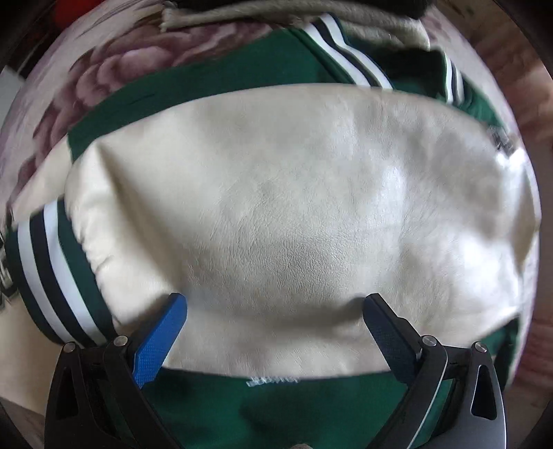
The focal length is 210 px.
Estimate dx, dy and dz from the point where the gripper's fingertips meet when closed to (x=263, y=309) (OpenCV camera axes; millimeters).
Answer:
(-7, 2, -26)

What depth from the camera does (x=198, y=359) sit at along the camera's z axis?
105 mm

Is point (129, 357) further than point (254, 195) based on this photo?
No

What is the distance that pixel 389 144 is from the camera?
3.63 inches

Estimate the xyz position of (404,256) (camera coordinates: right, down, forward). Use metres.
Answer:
(0.070, 0.013, 0.100)

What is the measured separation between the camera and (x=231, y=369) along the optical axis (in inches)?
4.17

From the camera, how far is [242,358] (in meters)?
0.106

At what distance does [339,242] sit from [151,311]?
102 millimetres

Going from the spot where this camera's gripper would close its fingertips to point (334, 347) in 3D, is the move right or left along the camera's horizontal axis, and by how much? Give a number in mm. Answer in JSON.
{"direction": "right", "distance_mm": 32}

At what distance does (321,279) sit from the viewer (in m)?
0.100

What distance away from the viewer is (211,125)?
0.301ft

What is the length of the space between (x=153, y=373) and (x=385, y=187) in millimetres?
140

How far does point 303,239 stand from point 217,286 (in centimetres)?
4.9

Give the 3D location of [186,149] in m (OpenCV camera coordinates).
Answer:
(-0.044, -0.041, 0.092)

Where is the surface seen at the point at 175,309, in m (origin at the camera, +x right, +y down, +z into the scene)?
(-0.052, 0.040, 0.096)

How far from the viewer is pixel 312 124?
91mm

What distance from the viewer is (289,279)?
0.329 ft

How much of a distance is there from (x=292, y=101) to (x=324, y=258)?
7.9 centimetres

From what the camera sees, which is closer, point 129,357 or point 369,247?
point 129,357

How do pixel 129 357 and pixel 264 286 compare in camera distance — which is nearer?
pixel 129 357

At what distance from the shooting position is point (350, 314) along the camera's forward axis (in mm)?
104

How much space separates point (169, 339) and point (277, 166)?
10.1 cm

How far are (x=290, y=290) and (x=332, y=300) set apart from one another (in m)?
0.023

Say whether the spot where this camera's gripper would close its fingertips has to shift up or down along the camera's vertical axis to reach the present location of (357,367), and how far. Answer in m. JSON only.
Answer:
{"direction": "down", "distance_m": 0.049}

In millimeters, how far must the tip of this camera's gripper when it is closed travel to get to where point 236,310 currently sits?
34
